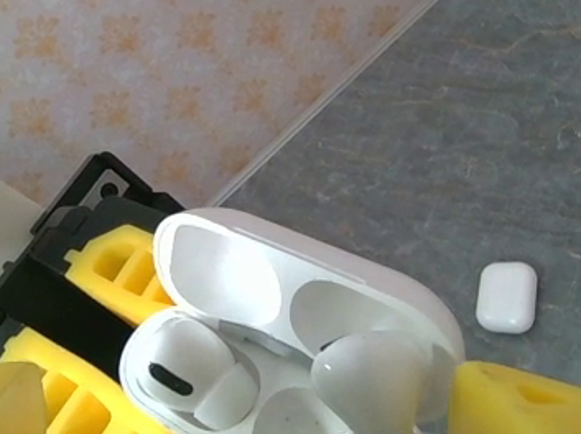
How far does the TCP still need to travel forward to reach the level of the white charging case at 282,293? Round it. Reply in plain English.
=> The fingertips would draw even with the white charging case at 282,293 after a forward move of 2 cm.
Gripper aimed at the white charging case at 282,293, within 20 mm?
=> yes
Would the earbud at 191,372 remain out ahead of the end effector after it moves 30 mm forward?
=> no
